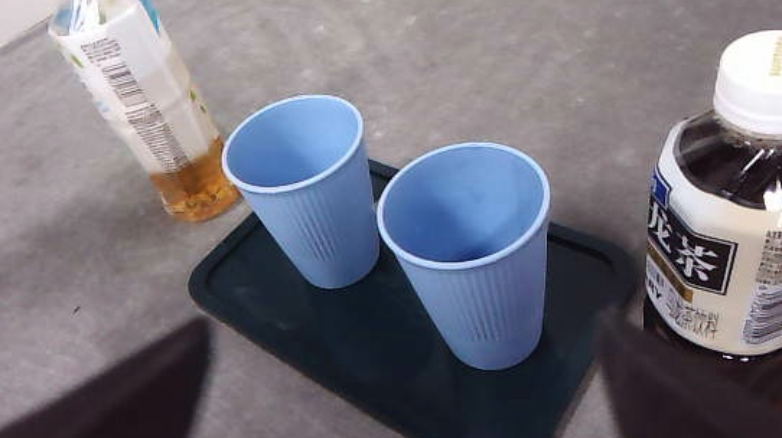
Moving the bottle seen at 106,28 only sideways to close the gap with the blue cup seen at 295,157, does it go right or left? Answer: right
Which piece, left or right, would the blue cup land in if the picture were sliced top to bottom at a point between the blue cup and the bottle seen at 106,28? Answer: right
